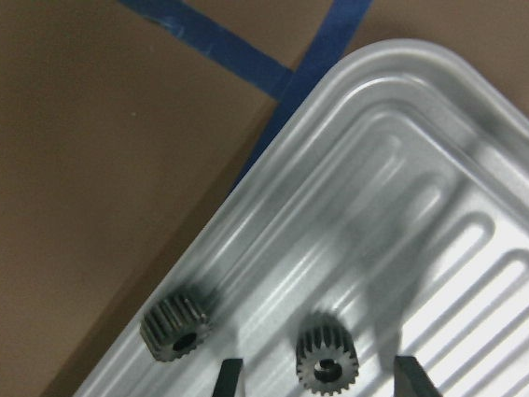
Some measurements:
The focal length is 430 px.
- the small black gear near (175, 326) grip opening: 2.0cm.
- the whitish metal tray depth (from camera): 14.3cm.
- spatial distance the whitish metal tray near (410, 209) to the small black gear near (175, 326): 8.6cm.
